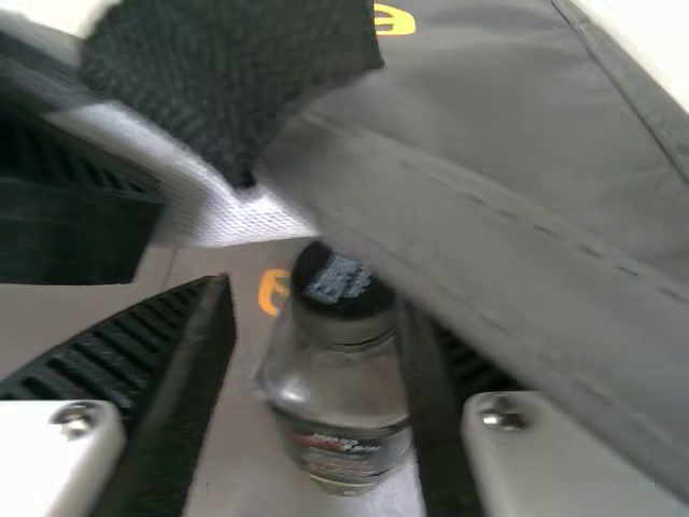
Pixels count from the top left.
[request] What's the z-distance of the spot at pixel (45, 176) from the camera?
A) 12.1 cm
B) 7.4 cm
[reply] B
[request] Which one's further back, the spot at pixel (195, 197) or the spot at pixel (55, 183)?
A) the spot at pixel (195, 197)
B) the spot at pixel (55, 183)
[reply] A
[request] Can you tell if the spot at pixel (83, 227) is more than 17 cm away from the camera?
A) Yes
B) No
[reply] B
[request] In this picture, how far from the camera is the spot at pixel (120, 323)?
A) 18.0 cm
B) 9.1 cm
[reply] B
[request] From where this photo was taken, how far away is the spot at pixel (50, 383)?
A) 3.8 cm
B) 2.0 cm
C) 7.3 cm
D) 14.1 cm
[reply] C
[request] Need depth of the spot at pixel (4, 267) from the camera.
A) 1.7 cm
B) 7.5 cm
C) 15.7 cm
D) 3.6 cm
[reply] B
